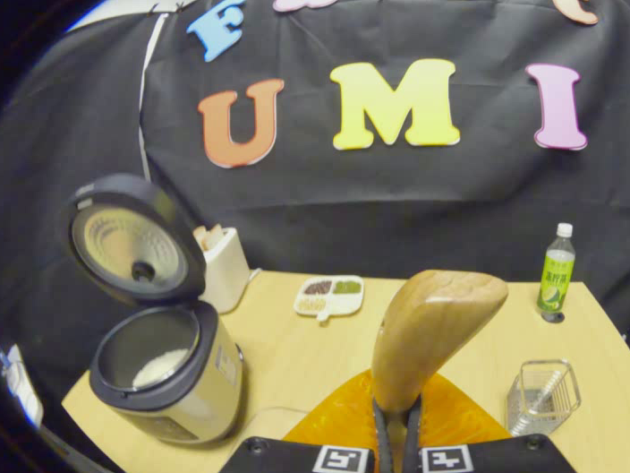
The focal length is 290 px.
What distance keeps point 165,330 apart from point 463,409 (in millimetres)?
472

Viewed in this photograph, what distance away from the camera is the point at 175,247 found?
0.37m

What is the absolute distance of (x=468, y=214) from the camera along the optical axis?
0.69 meters

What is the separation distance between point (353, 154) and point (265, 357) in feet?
2.02

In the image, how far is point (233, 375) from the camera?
0.37 m

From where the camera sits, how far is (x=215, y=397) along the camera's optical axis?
12.01 inches

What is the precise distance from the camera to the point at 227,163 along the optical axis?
86.3cm

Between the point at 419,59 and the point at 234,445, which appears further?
the point at 419,59

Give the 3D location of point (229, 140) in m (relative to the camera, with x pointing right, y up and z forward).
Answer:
(-0.287, 0.340, 0.834)

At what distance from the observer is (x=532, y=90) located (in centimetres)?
51.0

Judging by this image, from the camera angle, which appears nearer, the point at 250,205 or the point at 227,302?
the point at 227,302

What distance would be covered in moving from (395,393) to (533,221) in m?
0.79

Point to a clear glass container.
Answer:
[543, 396]

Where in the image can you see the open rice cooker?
(168, 370)

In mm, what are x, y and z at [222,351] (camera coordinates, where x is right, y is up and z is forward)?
(-144, -180, 368)

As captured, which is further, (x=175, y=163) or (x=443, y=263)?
(x=175, y=163)

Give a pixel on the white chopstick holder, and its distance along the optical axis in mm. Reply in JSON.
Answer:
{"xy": [225, 267], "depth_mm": 664}

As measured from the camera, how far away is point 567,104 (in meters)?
0.47

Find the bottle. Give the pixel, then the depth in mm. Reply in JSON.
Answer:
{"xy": [557, 270], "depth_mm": 389}

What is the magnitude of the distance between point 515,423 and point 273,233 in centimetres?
84.4

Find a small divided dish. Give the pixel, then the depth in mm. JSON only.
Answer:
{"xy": [328, 296], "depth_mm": 661}

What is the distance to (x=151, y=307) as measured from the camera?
1.390ft
